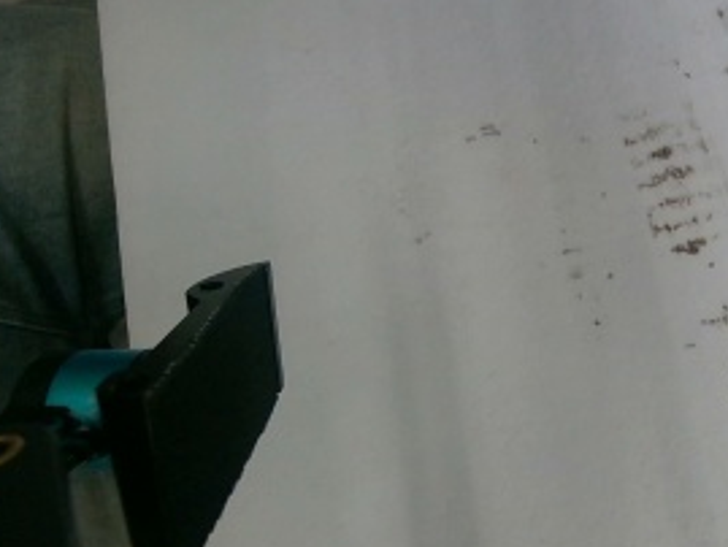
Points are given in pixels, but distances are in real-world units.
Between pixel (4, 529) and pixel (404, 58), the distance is 25.5 centimeters.
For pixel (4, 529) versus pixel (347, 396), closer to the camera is pixel (4, 529).
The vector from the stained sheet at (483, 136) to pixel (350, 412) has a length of 13.4 centimeters.
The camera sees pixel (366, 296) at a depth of 25.0 centimeters.
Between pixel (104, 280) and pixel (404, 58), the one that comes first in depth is pixel (404, 58).
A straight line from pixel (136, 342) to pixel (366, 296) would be 9.4 centimeters long.
